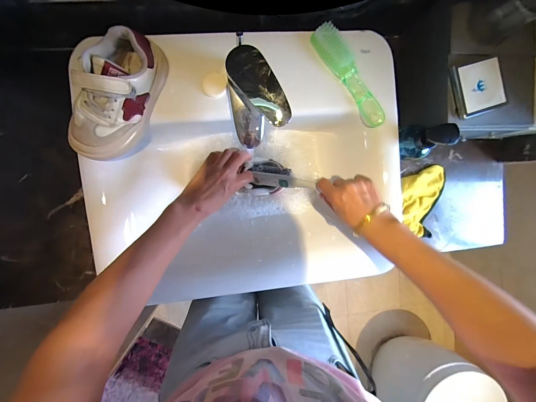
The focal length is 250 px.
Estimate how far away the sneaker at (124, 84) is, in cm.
35.4
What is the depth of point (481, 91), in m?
0.41
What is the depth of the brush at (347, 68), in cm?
42.2
